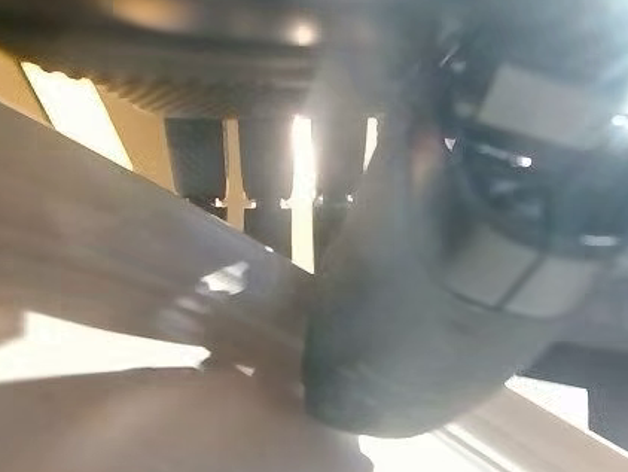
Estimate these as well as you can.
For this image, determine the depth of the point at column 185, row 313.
107 mm.
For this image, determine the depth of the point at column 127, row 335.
104 mm.
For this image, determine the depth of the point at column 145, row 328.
106 mm.
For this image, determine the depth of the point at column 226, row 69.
63 mm.
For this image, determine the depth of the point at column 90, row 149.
87 mm.
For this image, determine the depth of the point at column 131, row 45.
66 mm.
